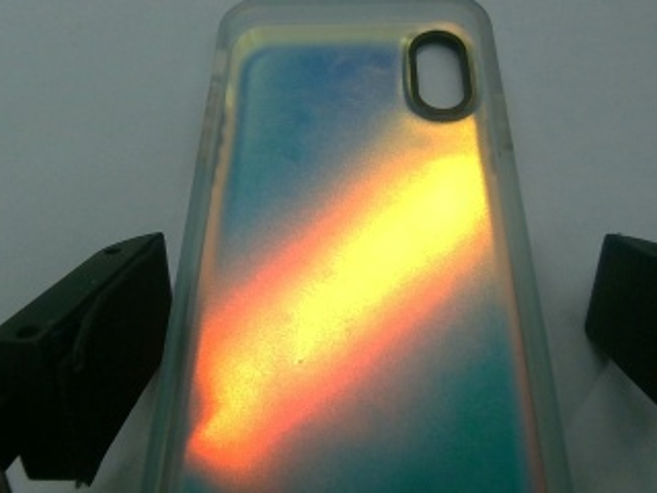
Question: what is distance between the spot at (x=532, y=313) and the case at (x=350, y=255)
In millimeters, please. Answer in a sentence.
Answer: The segment joining the spot at (x=532, y=313) and the case at (x=350, y=255) has a length of 42 mm.

Question: From where this photo was taken, how far away is the spot at (x=413, y=241) in millimeters? Answer in a sentence.
Answer: The spot at (x=413, y=241) lies at roughly 105 mm from the camera.

Question: Estimate the distance that separates the spot at (x=105, y=177) and the spot at (x=577, y=413). In millimeters, please. Answer in a sentence.
Answer: The spot at (x=105, y=177) and the spot at (x=577, y=413) sit about 122 mm from each other.

